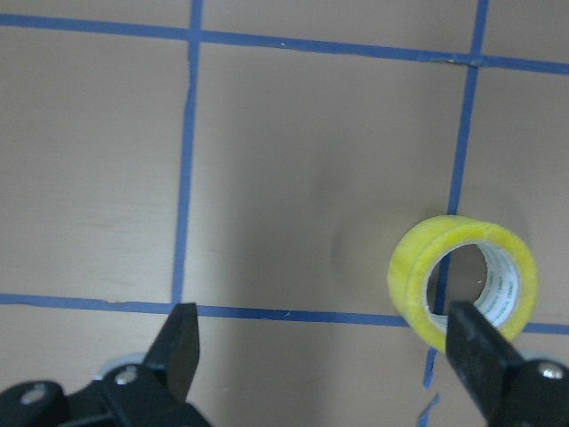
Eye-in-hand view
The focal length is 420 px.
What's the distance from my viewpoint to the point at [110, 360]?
roughly 37.3 cm

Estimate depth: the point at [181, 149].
roughly 35.8 cm

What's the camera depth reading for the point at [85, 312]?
roughly 37.0 cm

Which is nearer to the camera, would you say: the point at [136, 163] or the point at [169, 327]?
the point at [169, 327]

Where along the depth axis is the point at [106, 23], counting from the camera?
roughly 34.4 cm

